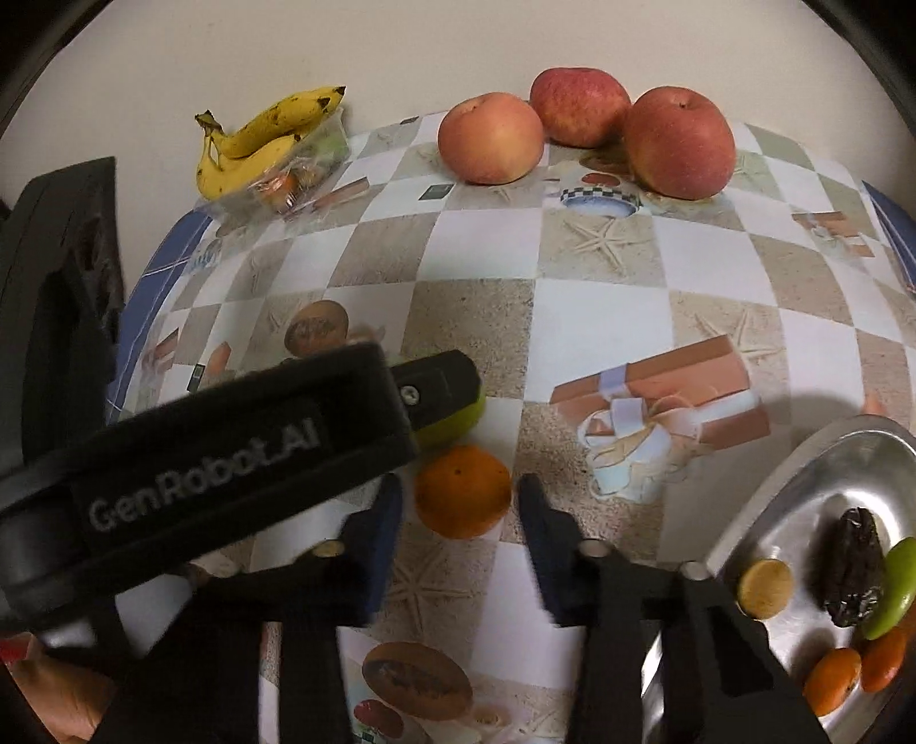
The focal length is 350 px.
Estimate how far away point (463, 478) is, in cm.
12.0
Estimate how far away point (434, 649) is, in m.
0.123
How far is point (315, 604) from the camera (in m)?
0.061
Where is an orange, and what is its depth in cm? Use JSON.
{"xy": [462, 491], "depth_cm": 11.9}
